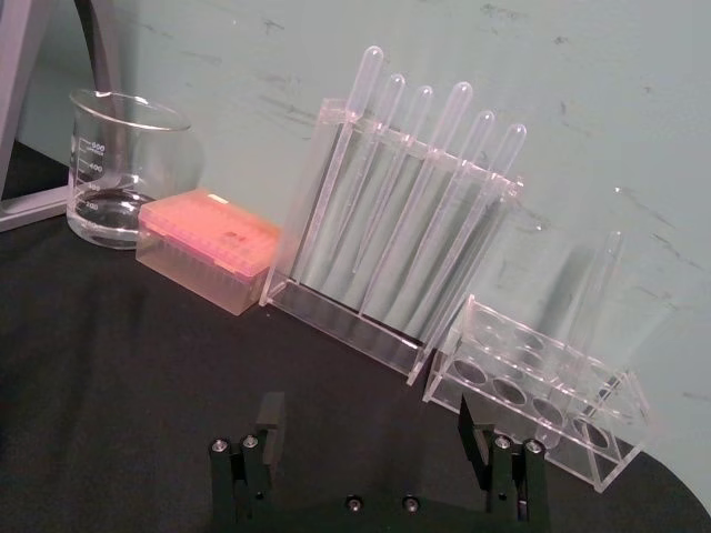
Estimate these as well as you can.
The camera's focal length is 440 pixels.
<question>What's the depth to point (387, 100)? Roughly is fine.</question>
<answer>36 cm.</answer>
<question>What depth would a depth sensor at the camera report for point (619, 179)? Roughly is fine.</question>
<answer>33 cm.</answer>
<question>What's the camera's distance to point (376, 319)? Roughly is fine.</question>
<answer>43 cm.</answer>
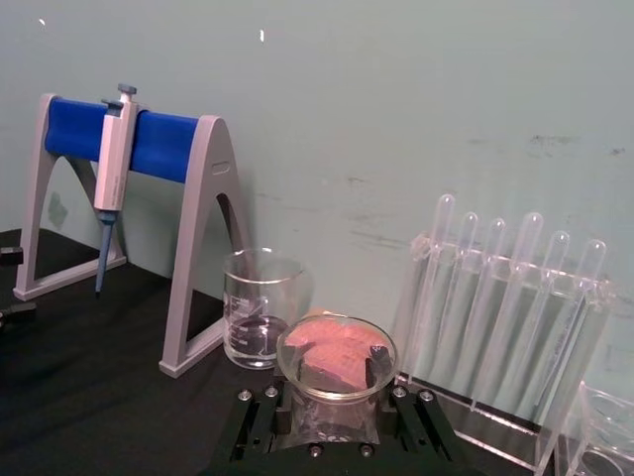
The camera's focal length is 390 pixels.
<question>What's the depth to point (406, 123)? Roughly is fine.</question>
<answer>38 cm.</answer>
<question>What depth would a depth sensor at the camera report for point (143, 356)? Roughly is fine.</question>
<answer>45 cm.</answer>
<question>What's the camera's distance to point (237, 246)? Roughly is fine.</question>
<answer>48 cm.</answer>
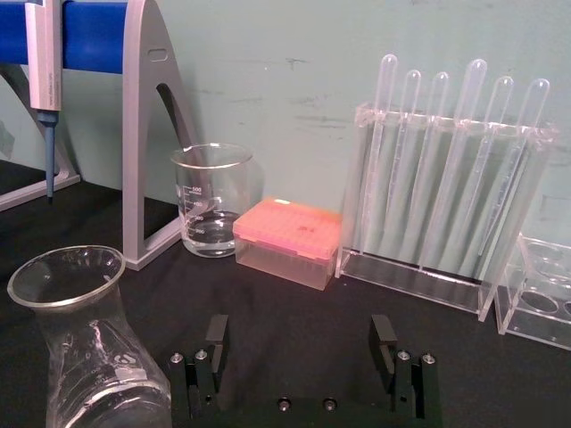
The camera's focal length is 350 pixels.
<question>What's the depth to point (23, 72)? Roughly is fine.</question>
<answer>50 cm.</answer>
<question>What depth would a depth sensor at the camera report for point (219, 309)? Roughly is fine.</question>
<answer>34 cm.</answer>
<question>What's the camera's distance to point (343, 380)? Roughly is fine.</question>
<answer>28 cm.</answer>
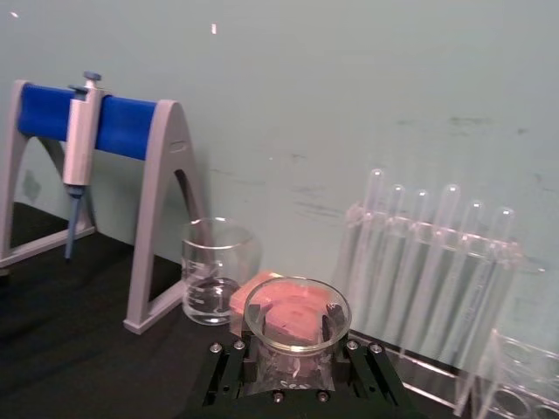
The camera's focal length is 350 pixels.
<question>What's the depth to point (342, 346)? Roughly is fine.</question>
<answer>14 cm.</answer>
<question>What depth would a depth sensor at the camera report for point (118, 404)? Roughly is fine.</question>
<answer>33 cm.</answer>
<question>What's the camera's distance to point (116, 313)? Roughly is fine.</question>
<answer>45 cm.</answer>
